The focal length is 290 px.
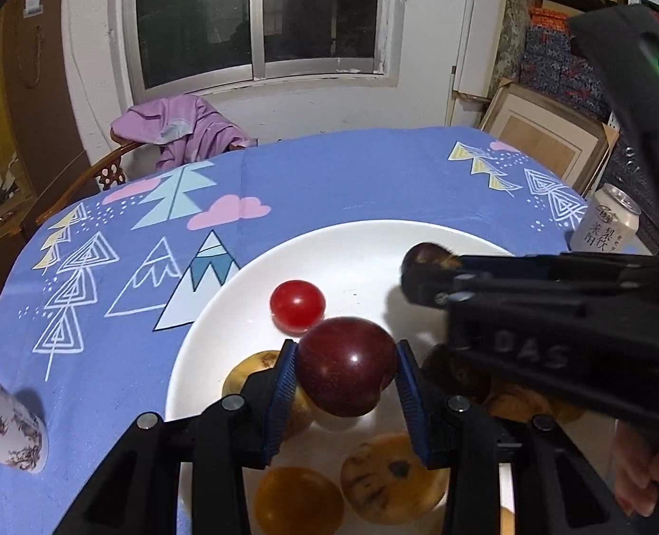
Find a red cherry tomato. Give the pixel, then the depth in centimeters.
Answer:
[297, 306], 16.4 centimeters

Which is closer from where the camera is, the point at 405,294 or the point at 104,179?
the point at 405,294

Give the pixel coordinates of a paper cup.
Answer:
[7, 424]

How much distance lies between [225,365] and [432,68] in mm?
1409

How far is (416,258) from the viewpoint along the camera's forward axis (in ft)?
0.493

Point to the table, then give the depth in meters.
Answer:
(349, 177), 0.327 meters

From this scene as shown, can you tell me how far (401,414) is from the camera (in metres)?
0.146

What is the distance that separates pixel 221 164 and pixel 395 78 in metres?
1.092

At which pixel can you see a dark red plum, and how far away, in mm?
(348, 368), 94 mm

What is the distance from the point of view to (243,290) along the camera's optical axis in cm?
17.4

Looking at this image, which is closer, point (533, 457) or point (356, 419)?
point (533, 457)

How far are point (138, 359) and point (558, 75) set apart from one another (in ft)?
5.303

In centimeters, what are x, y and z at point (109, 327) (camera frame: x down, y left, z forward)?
(4.7, 18.2, 18.7)

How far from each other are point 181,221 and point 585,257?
33.2 centimetres

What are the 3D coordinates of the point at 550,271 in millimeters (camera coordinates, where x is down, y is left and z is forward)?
(1, -107, 113)

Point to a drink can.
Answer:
[608,220]

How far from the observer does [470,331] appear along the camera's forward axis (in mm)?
70

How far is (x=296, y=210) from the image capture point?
11.29 inches

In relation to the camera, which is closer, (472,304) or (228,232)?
(472,304)

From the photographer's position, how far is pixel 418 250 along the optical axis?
6.09 inches

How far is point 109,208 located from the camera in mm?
307

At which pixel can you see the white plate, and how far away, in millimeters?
(236,306), 169 millimeters

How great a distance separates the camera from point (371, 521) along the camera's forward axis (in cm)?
8.3
